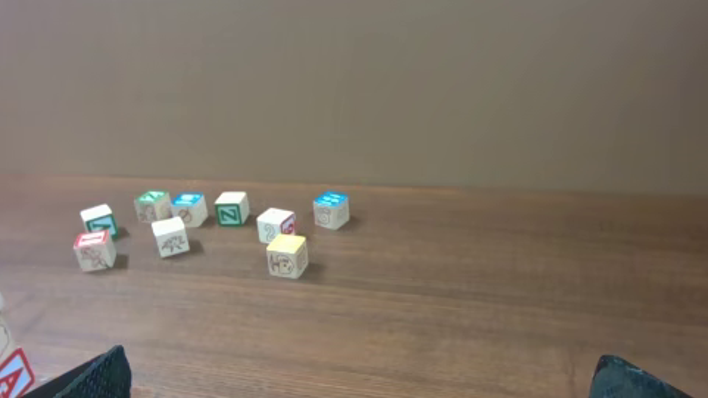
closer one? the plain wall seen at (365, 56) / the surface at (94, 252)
the surface at (94, 252)
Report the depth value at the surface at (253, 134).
around 0.66 metres
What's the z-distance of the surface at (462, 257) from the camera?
around 0.47 metres
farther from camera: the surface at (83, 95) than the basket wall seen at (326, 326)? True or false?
The camera can't see the basket wall from here.
